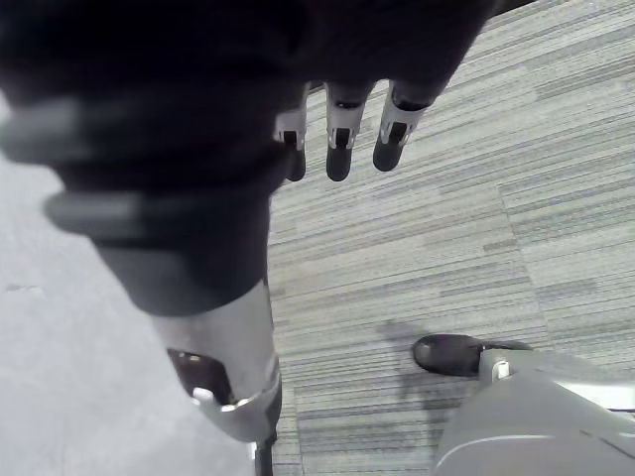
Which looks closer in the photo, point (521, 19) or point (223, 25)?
point (223, 25)

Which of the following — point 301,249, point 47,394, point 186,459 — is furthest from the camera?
point 301,249

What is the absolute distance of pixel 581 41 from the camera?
636 millimetres

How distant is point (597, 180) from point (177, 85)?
2.566 ft

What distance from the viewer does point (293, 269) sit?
761mm

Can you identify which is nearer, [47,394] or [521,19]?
[47,394]

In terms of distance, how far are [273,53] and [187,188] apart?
0.022 meters

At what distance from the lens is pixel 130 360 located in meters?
0.411

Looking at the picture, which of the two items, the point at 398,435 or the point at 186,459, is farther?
the point at 398,435

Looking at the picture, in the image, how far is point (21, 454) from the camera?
27.9 centimetres

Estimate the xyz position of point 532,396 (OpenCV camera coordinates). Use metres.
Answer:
(0.185, 0.122, 0.245)

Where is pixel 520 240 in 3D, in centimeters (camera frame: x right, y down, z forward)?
(41.6, -1.6, 58.7)

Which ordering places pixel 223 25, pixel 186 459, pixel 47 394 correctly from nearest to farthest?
1. pixel 223 25
2. pixel 47 394
3. pixel 186 459

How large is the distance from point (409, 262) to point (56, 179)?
0.620 m

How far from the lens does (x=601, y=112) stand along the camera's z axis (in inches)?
23.16

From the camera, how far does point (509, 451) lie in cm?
17.1

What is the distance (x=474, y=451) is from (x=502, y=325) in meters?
0.458

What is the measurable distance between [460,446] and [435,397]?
0.432 m

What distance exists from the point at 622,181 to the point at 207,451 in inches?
34.55

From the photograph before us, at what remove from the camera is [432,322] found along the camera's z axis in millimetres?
609

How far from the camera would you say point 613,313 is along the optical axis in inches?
19.93

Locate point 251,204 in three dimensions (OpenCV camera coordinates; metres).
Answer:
(-0.010, -0.007, 0.050)

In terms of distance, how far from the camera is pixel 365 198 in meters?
0.736
